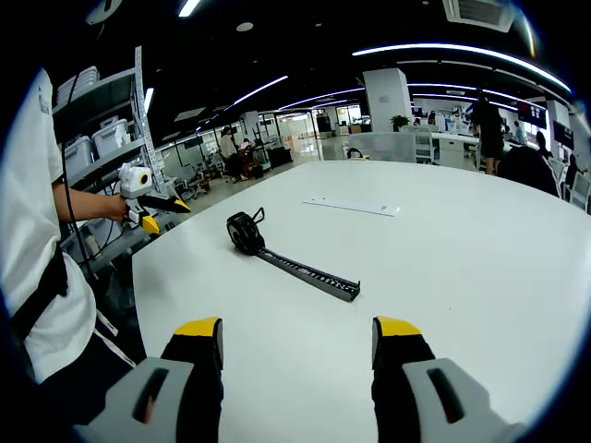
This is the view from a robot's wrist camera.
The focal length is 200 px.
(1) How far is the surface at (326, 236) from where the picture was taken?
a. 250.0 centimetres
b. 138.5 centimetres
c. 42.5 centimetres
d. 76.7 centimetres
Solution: c. 42.5 centimetres
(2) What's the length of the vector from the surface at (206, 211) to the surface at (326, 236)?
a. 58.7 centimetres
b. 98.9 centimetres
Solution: a. 58.7 centimetres
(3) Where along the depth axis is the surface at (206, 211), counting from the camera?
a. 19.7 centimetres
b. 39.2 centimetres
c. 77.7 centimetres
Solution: c. 77.7 centimetres
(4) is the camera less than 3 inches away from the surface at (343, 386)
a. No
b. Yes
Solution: a. No
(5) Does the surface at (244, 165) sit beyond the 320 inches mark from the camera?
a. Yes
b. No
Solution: b. No
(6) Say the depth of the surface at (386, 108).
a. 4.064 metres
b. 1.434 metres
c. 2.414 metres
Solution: a. 4.064 metres
